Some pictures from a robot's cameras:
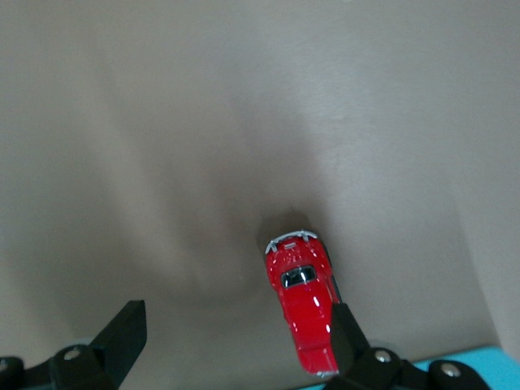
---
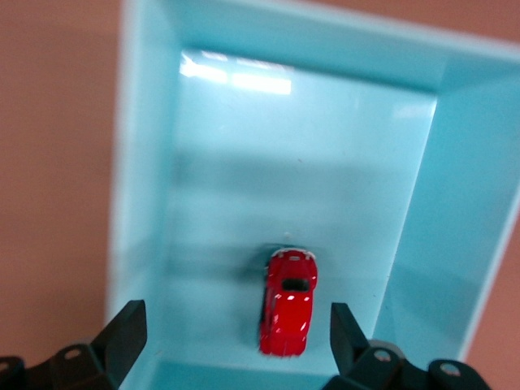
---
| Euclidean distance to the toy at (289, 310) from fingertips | 10.4 cm |
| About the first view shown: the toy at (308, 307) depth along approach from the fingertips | 3.6 cm |
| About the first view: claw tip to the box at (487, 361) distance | 18.9 cm |
